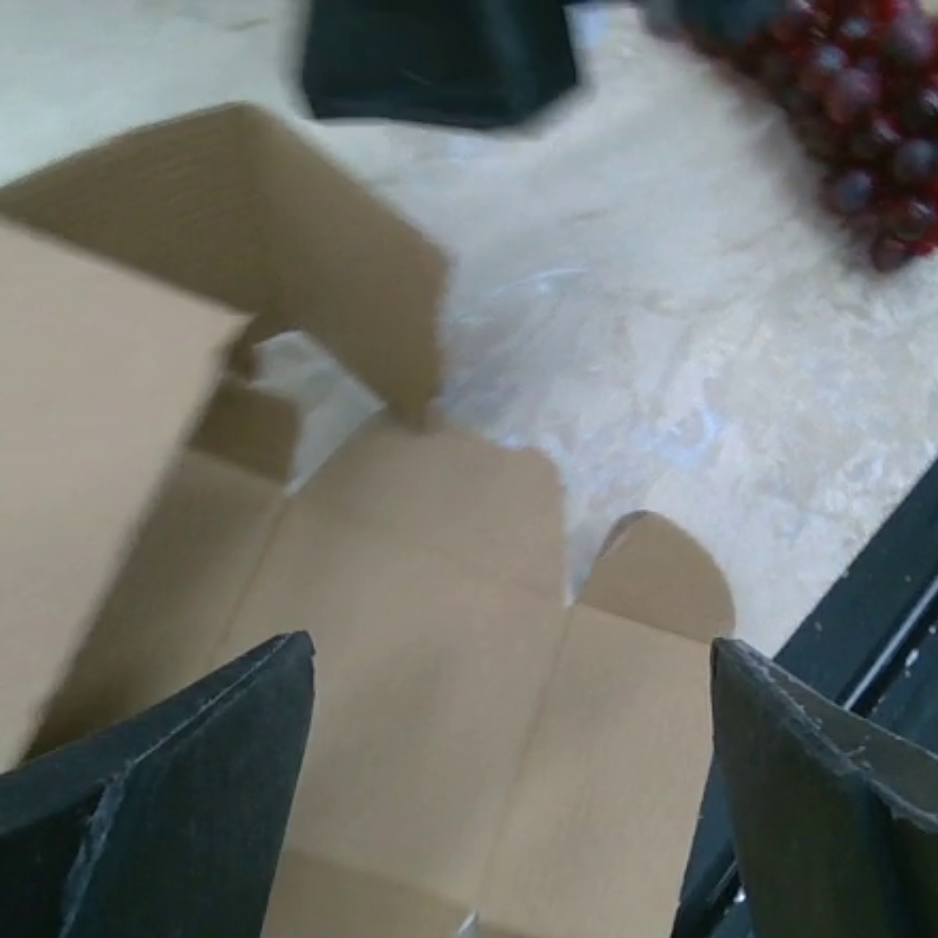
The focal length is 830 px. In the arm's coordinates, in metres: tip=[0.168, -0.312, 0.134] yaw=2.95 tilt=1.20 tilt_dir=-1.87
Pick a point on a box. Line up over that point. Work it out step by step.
Box: pixel (84, 531)
Spot straight below the gripper: (416, 726)
Error right in the picture ≈ -0.077 m
Error up in the picture ≈ 0.023 m
Picture right, in the arm's axes = (cos(yaw), sin(yaw)) = (cos(2.95), sin(2.95)) = (-0.982, 0.190)
Picture up, in the arm's axes = (-sin(yaw), cos(yaw)) = (-0.190, -0.982)
Move = error right × picture right + error up × picture up = -0.077 × (-0.982, 0.190) + 0.023 × (-0.190, -0.982) = (0.071, -0.037) m
Goal = tip + move = (0.168, -0.312) + (0.071, -0.037) = (0.239, -0.349) m
Length of the move = √(0.071² + (-0.037)²) = 0.080 m
Lined up before moving (within 0.02 m)? 0.080 ≥ 0.02, so no
